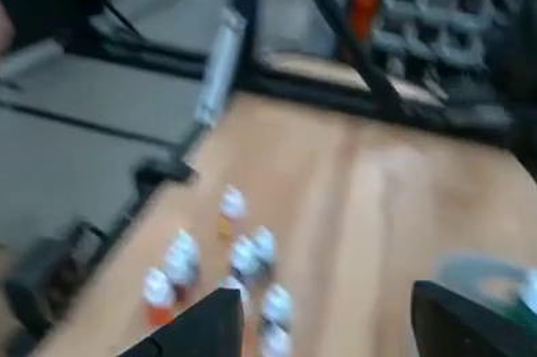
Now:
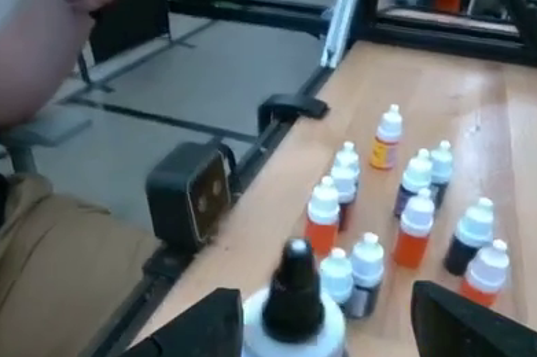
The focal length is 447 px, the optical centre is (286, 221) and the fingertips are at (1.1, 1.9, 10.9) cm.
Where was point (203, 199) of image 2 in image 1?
[55, 288]
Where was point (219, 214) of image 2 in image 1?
[76, 289]
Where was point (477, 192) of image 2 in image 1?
[301, 261]
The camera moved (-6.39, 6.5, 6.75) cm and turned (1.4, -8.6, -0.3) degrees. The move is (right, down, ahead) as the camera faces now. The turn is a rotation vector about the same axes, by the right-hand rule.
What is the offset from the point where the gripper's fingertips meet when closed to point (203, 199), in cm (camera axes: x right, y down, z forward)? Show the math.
Match in image 1: (55, 288)
Lens distortion: small
With the camera's turn undone = (55, 288) rotated by (-1.4, 8.6, 0.3) degrees = (133, 294)
Disparity in y = 294 − 199 = 95 px
Pixels from centre = 294 − 221 = 73 px
Depth = (focal length × move down − pixels from centre × move ahead) ÷ disparity = (447 × 6.5 − 73 × 6.75) ÷ 95 = (2905.5 − 492.75) ÷ 95 = 2412.75 ÷ 95 = 25.4 cm
Right of the camera = (x − centre x) × depth ÷ focal length = (203 − 286) × 25.4 ÷ 447 = -4.7 cm
Down from the camera = (y − centre y) × depth ÷ focal length = (199 − 221) × 25.4 ÷ 447 = -1.3 cm
From the fingertips = (right, down, depth) − fingertips = (-4.7, -1.3, 25.4) − (1.1, 1.9, 10.9) = (-5.8, -3.2, 14.5) cm
Would closing now pinch that exact spot? no
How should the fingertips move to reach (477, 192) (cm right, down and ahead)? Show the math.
Match in image 1: (301, 261)
Lens distortion: small
With the camera's turn undone = (301, 261) rotated by (-1.4, 8.6, 0.3) degrees = (369, 273)
Disparity in x = 369 − 477 = -108 px
Pixels from centre = 369 − 286 = 83 px
Depth = (focal length × move right − pixels from centre × move ahead) ÷ disparity = (447 × (-6.39) − 83 × 6.75) ÷ (-108) = (-2856.33 − 560.25) ÷ (-108) = -3416.58 ÷ (-108) = 31.6 cm
Right of the camera = (x − centre x) × depth ÷ focal length = (477 − 286) × 31.6 ÷ 447 = 13.5 cm
Down from the camera = (y − centre y) × depth ÷ focal length = (192 − 221) × 31.6 ÷ 447 = -2.1 cm
From the fingertips = (right, down, depth) − fingertips = (13.5, -2.1, 31.6) − (1.1, 1.9, 10.9) = (12.4, -4.0, 20.7) cm
Would closing now pinch that exact spot? no
